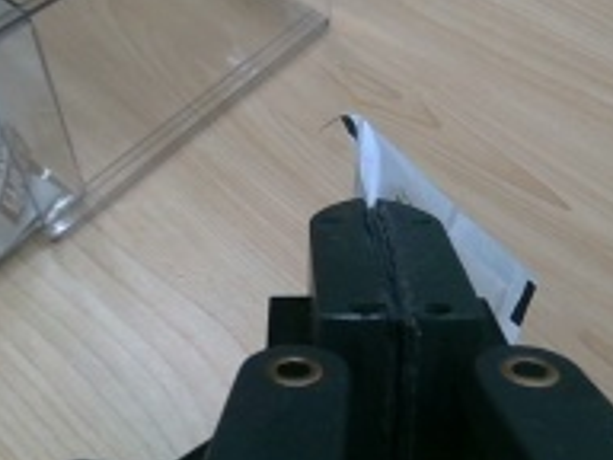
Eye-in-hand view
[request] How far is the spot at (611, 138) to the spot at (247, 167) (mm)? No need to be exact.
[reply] 179
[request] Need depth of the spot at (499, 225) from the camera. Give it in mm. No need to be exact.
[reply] 309
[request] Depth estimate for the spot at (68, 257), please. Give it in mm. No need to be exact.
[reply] 288
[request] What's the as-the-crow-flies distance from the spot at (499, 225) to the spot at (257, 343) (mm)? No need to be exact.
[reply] 121
